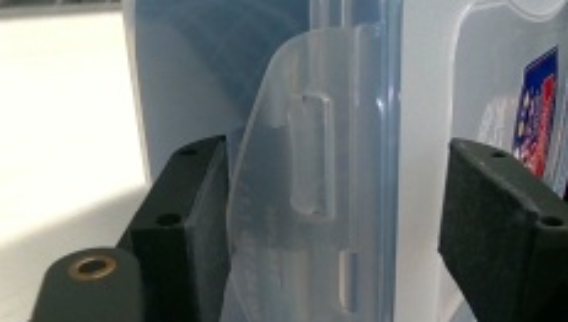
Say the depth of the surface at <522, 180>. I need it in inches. Maybe 3.6 in.
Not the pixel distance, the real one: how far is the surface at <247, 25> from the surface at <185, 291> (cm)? Straight line: 7.1 cm.
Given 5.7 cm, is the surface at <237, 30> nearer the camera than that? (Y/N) N
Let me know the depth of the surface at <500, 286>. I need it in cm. It's 8.6 cm away.
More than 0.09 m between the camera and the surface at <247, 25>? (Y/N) Y
